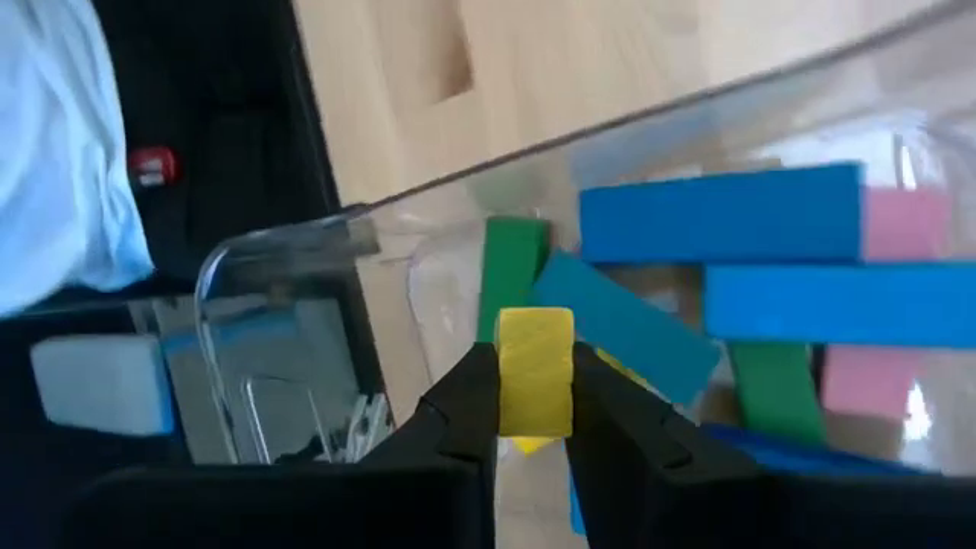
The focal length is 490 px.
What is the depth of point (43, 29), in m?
0.519
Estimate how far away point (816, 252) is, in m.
0.155
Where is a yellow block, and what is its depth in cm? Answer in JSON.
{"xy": [537, 336], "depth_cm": 9.5}
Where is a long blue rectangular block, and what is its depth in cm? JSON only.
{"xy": [773, 215], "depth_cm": 16.0}
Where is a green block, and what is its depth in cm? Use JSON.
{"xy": [770, 365], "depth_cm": 17.4}
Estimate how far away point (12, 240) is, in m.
0.544
